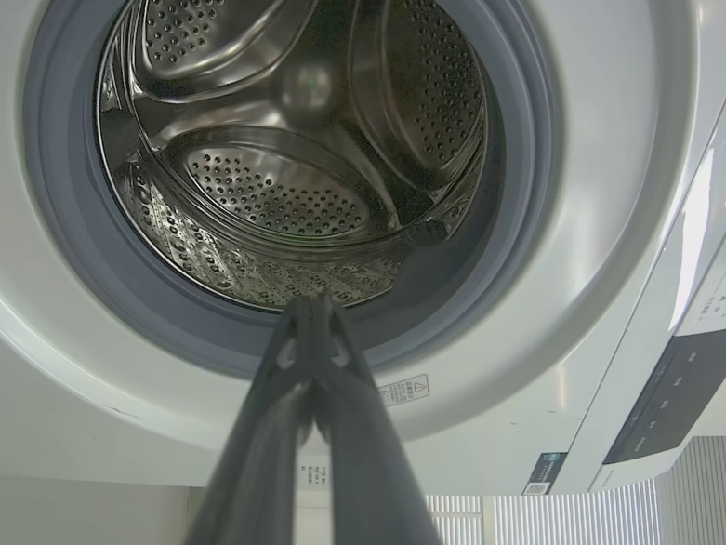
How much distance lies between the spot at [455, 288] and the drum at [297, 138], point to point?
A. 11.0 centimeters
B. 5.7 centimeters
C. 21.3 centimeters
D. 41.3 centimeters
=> D
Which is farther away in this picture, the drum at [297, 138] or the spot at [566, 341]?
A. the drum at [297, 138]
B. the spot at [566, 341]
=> A
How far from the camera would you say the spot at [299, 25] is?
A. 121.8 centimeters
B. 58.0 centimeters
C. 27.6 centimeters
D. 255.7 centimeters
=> B
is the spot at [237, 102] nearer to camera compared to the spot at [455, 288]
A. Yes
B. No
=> B
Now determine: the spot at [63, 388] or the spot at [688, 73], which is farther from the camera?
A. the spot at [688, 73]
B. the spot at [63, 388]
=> B
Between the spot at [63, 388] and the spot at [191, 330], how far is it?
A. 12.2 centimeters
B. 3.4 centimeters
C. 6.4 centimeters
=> A
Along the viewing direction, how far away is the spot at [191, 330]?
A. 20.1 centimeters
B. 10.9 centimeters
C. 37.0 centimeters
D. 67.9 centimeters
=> C
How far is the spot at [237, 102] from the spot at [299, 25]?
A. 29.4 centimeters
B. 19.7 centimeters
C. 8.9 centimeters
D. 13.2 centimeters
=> D
